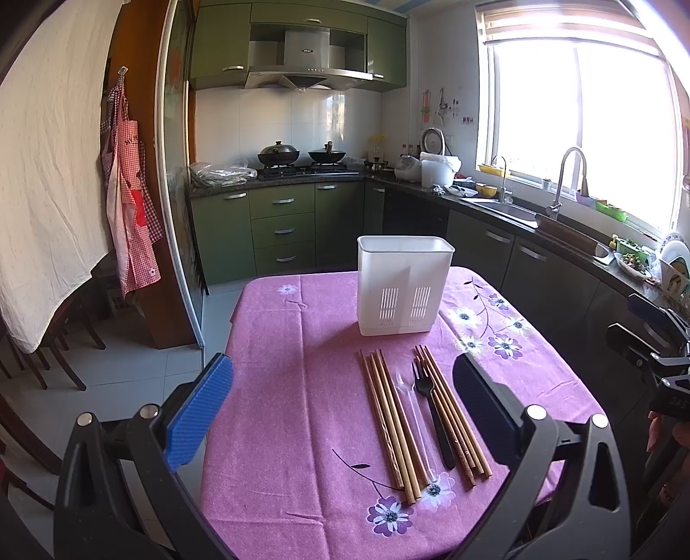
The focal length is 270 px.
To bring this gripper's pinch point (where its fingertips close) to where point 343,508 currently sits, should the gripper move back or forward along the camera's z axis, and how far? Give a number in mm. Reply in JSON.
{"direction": "forward", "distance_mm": 67}

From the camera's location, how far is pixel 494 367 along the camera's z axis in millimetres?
369

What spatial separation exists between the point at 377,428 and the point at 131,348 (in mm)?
1722

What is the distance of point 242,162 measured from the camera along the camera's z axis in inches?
76.52

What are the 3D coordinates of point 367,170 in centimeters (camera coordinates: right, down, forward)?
(21.7, -94.9, 209.3)

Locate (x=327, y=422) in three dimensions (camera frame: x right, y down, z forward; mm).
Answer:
(-17, 175, 298)

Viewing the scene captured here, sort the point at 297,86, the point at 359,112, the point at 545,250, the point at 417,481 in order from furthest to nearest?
the point at 359,112
the point at 297,86
the point at 545,250
the point at 417,481

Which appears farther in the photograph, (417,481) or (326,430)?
(326,430)

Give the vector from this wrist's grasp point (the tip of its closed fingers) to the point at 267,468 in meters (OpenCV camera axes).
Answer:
(-0.083, 0.174, 0.104)

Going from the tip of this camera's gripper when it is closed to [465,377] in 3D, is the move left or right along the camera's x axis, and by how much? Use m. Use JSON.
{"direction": "right", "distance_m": 0.050}

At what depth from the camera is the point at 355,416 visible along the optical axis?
0.31m

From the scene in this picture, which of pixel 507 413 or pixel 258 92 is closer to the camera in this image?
pixel 507 413

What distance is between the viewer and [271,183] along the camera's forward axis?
1.67 metres

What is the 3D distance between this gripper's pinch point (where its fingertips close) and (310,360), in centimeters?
28.3

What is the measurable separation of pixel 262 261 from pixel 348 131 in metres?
1.46

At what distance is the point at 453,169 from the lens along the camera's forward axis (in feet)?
4.55

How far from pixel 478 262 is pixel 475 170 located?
88.4cm

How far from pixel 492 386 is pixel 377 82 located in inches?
95.14

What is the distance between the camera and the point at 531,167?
1265mm

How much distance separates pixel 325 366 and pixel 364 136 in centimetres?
247.6

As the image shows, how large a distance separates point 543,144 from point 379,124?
1.62 metres

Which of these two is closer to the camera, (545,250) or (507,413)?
(507,413)

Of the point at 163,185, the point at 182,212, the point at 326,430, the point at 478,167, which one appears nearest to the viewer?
the point at 326,430

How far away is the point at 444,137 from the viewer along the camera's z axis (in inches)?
68.02

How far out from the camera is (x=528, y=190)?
1234 millimetres

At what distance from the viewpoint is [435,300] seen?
417mm

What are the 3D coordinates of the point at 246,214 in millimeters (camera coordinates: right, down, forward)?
(-652, -471, 1701)
